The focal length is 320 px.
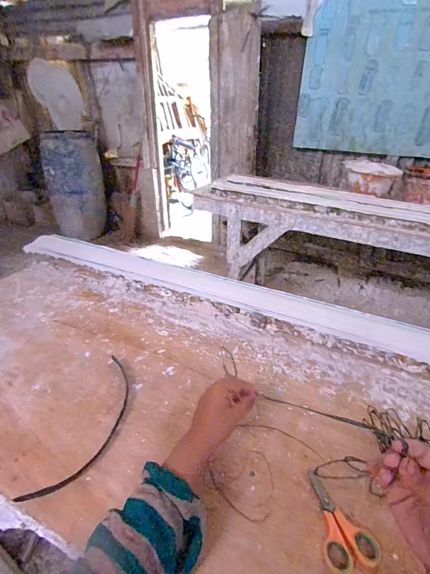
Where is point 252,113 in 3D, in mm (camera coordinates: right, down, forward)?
(250, -1164, 2118)

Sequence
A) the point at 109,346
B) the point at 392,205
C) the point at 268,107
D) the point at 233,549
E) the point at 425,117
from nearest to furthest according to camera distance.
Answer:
the point at 233,549 < the point at 109,346 < the point at 392,205 < the point at 425,117 < the point at 268,107

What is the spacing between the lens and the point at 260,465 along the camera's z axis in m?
0.461

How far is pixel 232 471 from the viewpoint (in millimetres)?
447

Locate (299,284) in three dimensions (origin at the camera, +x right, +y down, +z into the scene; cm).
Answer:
(67.1, -1.8, 250.6)

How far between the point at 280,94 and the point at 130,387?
2483 mm

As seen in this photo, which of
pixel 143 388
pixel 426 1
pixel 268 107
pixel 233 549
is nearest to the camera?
pixel 233 549

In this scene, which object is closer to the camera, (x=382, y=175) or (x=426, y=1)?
(x=382, y=175)

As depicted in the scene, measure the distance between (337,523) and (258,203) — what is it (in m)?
1.343

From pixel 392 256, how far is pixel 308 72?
1.409m

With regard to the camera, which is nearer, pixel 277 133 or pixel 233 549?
pixel 233 549

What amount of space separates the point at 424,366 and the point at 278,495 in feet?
1.218

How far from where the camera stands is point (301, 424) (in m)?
0.521

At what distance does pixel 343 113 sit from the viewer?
2082mm

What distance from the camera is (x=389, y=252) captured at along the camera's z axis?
2362mm

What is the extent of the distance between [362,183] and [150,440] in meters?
1.551

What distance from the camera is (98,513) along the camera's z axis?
404mm

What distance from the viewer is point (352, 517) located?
406 mm

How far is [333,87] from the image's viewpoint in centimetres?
206.2

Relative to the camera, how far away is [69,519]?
39.7cm

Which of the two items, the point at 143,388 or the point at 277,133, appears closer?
the point at 143,388

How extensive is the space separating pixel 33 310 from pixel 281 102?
2.365 m

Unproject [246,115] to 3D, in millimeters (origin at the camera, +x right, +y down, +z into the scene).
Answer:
(215, -1182, 2181)
